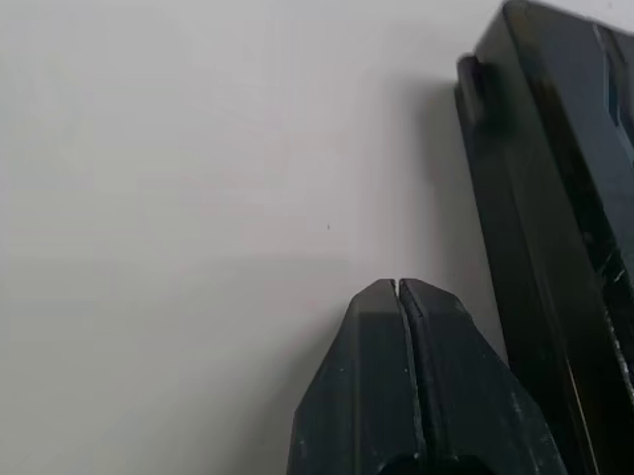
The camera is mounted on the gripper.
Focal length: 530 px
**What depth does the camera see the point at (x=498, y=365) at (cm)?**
6.5cm

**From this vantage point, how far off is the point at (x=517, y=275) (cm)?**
10.6cm

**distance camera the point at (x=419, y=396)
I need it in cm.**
6.2cm

